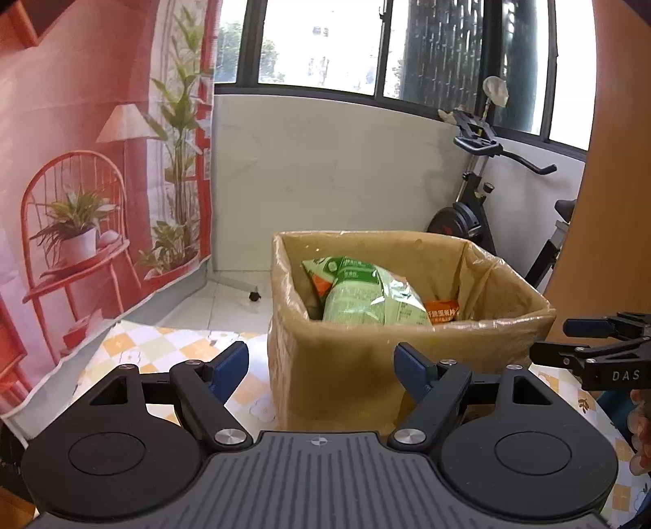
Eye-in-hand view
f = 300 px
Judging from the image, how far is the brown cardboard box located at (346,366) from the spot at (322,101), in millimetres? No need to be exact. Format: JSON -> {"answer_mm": 1501}
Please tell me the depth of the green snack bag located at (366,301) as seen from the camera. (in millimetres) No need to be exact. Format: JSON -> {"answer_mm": 299}
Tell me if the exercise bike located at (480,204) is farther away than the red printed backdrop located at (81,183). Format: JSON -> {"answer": true}
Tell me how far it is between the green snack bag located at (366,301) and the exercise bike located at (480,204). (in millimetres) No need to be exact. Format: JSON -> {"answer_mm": 1244}
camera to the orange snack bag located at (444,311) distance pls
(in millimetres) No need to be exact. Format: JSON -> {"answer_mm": 403}
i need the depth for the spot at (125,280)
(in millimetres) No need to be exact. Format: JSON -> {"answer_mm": 917}
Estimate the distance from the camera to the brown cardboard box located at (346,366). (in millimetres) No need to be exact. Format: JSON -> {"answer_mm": 220}
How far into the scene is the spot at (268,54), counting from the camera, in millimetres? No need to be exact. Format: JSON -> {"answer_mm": 1326}
